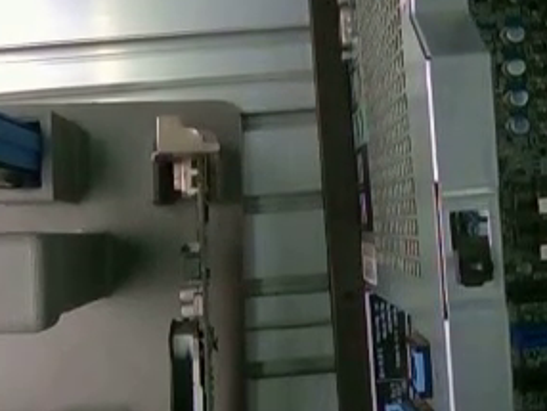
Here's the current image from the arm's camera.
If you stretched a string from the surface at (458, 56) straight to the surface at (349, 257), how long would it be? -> 164 mm
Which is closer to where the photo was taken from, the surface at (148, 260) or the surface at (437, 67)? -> the surface at (437, 67)
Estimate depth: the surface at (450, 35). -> 201 mm
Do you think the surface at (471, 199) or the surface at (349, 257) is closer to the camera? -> the surface at (471, 199)
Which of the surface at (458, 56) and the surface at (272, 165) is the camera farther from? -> the surface at (272, 165)
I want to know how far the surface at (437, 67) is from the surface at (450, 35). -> 13 mm
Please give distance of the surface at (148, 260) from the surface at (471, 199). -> 199 mm
